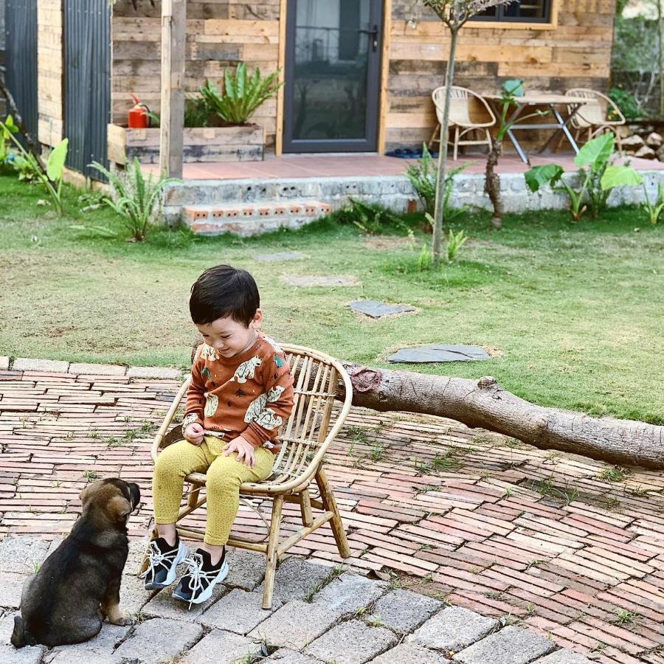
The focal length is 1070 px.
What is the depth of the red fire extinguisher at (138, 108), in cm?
1107.0
